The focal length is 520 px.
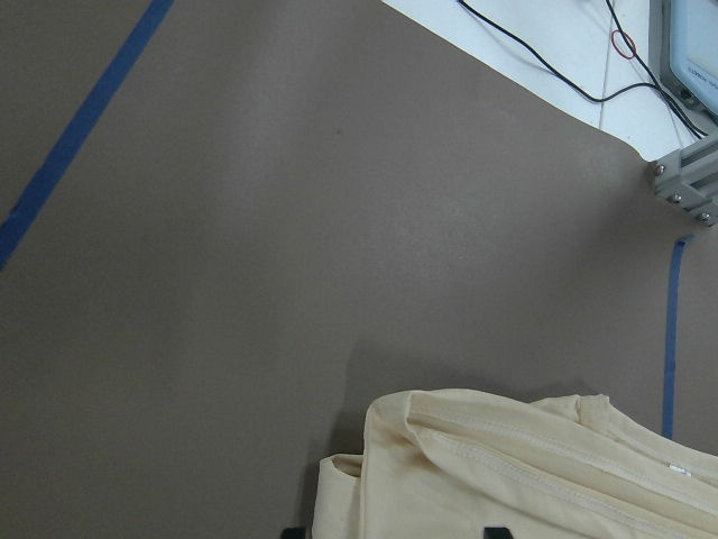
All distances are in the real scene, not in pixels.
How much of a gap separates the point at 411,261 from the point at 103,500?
0.638 feet

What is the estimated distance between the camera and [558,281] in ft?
1.154

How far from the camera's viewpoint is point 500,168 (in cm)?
36.1

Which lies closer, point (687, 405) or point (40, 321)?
point (40, 321)

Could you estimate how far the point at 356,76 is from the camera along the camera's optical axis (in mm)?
334

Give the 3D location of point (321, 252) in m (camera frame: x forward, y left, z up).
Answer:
(0.288, 0.021, 0.011)

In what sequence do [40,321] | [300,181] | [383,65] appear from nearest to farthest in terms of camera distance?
[40,321], [300,181], [383,65]

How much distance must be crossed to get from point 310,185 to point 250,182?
0.034 m

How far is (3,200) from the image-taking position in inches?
9.21

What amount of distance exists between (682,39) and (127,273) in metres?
0.728

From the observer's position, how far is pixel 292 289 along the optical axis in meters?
0.275

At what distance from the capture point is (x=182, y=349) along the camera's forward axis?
24.5cm

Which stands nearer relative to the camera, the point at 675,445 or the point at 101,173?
the point at 101,173

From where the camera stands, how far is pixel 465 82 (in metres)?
0.372

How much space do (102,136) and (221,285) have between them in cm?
9.5

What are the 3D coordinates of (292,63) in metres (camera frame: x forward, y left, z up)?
(0.318, 0.041, 0.127)

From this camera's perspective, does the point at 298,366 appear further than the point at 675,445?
No

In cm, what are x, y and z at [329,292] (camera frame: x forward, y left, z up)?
(28.3, 1.6, -1.1)

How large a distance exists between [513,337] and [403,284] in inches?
3.15

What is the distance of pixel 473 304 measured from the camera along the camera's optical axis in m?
0.319

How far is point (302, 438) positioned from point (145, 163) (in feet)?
0.520

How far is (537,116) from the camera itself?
0.391 metres

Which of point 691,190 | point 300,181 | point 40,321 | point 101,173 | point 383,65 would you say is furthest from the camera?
point 691,190
